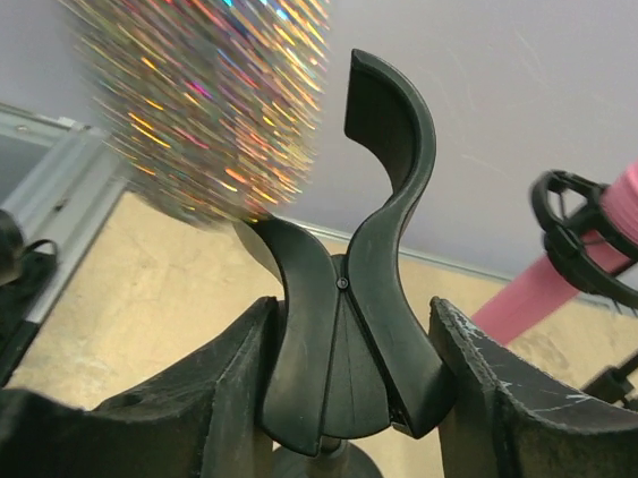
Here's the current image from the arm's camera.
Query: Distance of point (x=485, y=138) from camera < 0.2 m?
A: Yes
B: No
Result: B: No
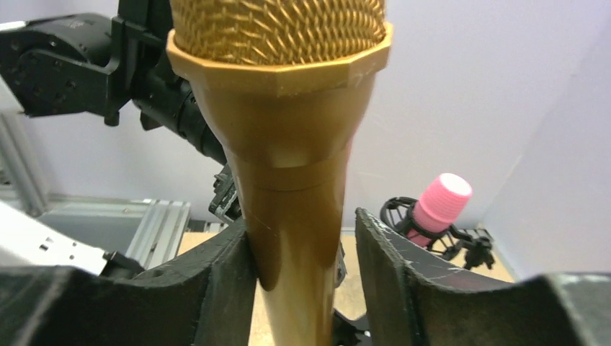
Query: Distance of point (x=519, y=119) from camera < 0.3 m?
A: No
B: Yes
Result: A: No
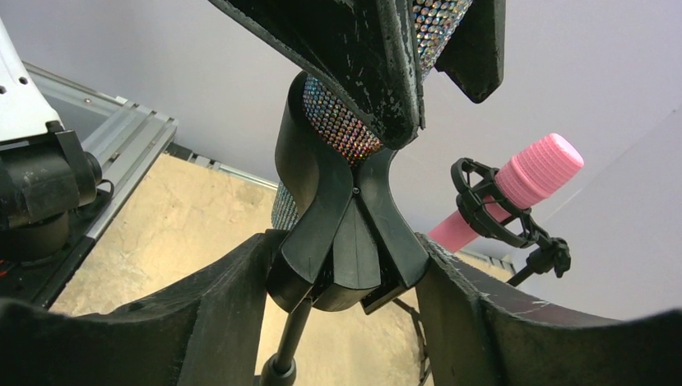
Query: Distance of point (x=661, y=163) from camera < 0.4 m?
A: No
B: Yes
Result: A: No
